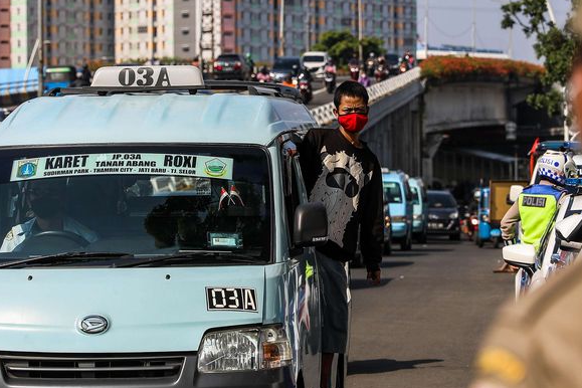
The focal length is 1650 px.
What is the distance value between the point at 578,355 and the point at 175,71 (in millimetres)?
9453

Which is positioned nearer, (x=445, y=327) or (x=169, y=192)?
(x=169, y=192)

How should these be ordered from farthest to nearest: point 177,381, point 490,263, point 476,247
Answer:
point 476,247, point 490,263, point 177,381

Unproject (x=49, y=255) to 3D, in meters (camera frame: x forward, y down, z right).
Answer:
(8.13, 0.30, -1.19)

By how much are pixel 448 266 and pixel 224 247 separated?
25.6m

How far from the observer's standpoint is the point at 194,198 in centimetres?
842

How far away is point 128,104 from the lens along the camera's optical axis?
29.7 feet

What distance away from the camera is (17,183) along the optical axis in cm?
849

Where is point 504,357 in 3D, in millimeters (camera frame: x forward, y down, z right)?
(1985, 195, 254)

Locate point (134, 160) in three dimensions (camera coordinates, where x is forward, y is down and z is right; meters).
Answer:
(8.47, -0.17, -0.81)

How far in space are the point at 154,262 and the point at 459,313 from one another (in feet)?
44.0

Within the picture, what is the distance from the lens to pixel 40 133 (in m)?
8.67

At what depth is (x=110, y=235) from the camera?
327 inches

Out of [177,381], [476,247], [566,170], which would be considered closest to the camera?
[177,381]

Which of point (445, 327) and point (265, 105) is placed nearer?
point (265, 105)

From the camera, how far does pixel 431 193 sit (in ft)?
195

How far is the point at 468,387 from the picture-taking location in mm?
13252

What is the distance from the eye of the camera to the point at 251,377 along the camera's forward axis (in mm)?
7535

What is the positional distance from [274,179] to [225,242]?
0.47m

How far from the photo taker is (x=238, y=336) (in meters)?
7.62

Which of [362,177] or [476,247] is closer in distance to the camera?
[362,177]

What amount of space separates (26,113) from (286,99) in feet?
6.14

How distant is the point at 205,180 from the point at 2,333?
4.77 ft
